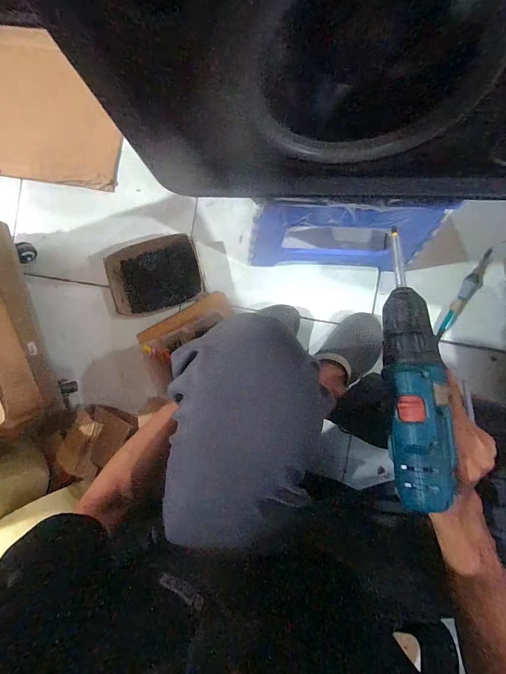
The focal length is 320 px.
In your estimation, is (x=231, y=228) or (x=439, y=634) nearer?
(x=439, y=634)

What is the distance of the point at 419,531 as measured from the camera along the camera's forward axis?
0.364 metres

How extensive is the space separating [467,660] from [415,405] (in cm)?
26.7

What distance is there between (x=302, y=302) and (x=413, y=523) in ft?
1.420

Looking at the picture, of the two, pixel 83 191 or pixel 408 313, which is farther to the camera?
pixel 83 191

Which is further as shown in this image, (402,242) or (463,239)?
(463,239)

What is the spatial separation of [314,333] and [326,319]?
1.63 inches

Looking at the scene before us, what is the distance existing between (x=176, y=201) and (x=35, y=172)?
330 millimetres

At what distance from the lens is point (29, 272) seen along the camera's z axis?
652 mm

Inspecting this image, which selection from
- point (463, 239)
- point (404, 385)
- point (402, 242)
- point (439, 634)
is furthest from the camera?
point (463, 239)

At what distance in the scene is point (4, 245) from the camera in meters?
0.634

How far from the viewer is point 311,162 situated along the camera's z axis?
0.381 metres

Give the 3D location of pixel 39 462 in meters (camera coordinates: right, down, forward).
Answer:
(-0.400, 0.236, 0.601)

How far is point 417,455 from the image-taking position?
249mm

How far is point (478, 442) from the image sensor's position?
28.3cm

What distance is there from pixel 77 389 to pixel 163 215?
16.57 inches

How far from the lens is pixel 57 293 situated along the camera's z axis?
0.679 m

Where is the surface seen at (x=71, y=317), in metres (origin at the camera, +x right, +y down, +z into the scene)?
(-0.391, -0.042, 0.692)

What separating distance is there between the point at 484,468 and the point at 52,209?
853 millimetres

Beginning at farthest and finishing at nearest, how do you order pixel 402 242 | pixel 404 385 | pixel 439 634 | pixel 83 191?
1. pixel 83 191
2. pixel 402 242
3. pixel 439 634
4. pixel 404 385

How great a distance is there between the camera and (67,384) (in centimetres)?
68.9

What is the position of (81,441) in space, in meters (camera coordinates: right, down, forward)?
(-0.302, 0.185, 0.565)

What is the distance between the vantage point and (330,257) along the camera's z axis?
2.112ft
